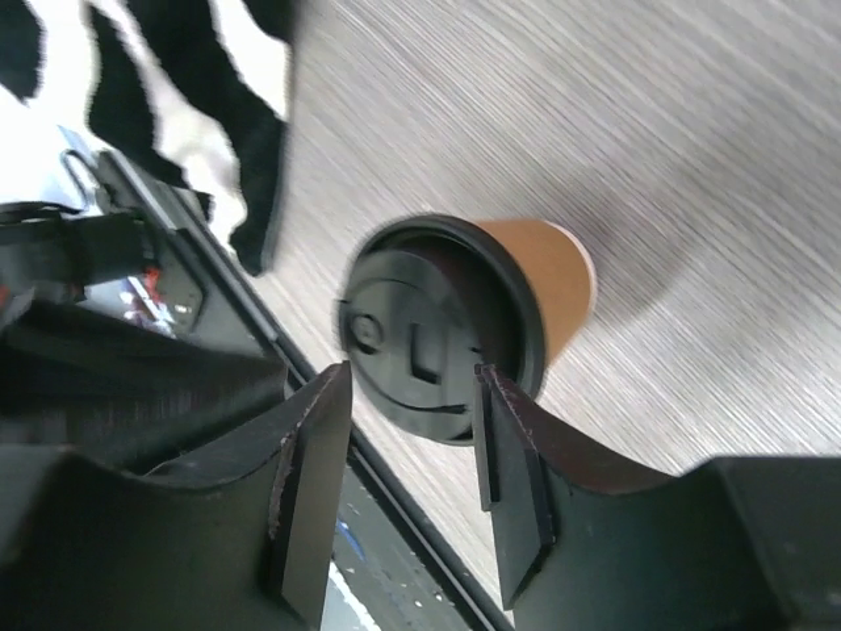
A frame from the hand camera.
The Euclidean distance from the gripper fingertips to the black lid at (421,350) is 1 inch.
